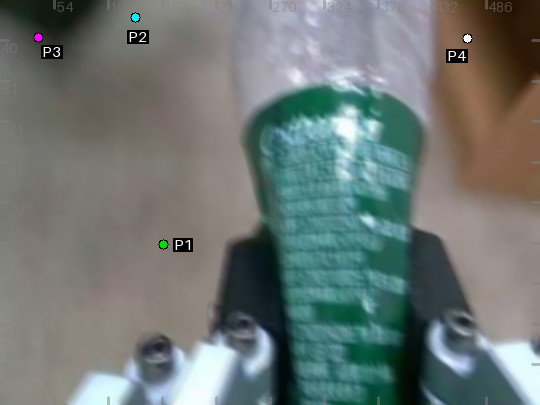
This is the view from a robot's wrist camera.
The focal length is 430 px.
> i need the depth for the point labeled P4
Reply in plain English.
Looks like 817 millimetres.
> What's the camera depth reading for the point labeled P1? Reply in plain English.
Somewhere near 462 millimetres.
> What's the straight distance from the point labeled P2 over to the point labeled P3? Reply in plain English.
129 millimetres or so.
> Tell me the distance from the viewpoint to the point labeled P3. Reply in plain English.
536 millimetres.
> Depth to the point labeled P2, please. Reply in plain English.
The depth is 612 millimetres.
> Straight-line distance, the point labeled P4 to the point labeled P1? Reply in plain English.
Roughly 664 millimetres in a straight line.
